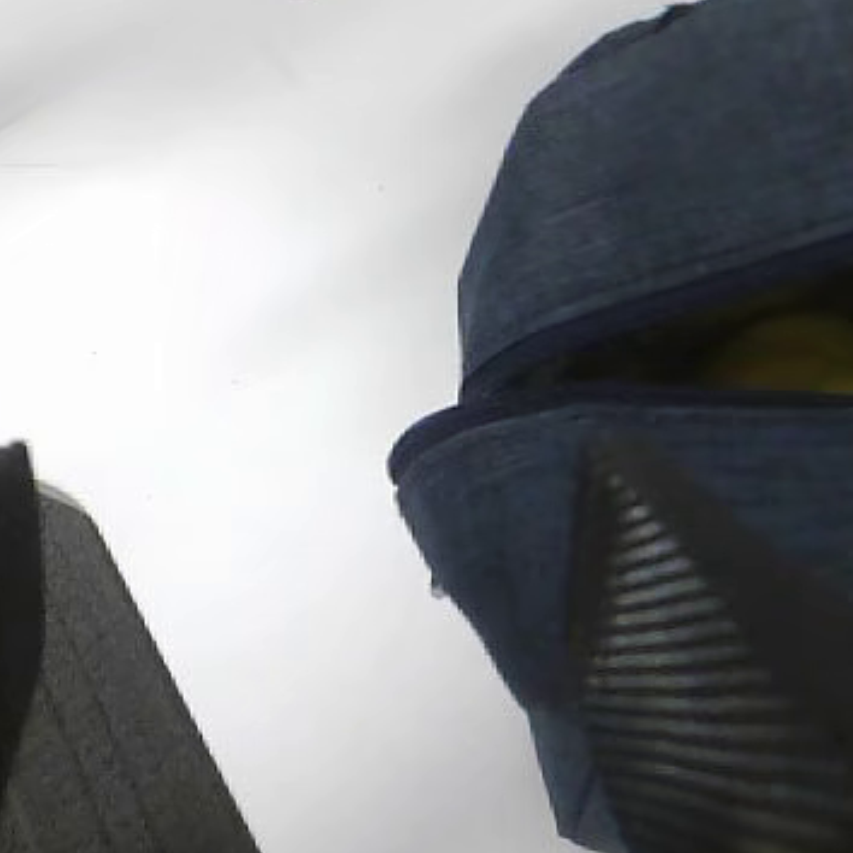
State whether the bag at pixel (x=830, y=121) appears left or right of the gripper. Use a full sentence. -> The side of the gripper that the bag at pixel (x=830, y=121) is on is the right.
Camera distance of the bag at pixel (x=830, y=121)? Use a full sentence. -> The bag at pixel (x=830, y=121) appears at a camera distance of 0.22 m.
